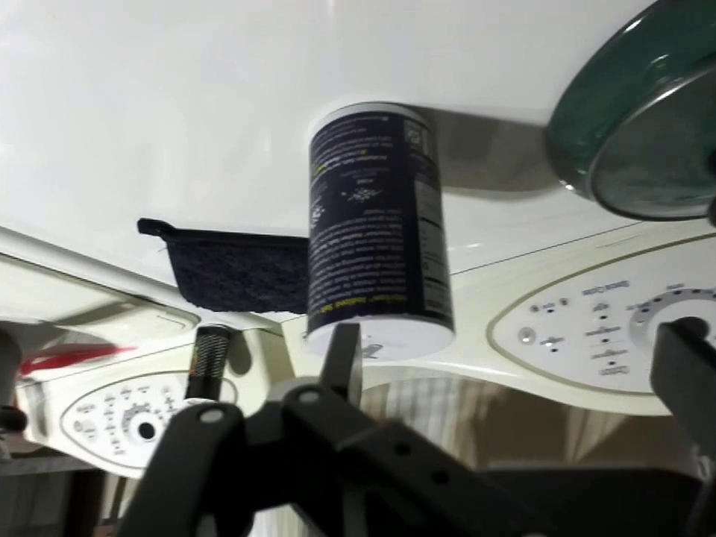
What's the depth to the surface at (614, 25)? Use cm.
27.5 cm
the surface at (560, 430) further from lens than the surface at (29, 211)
yes
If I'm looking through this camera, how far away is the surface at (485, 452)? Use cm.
78.4 cm
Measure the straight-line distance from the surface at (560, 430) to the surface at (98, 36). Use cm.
71.2 cm
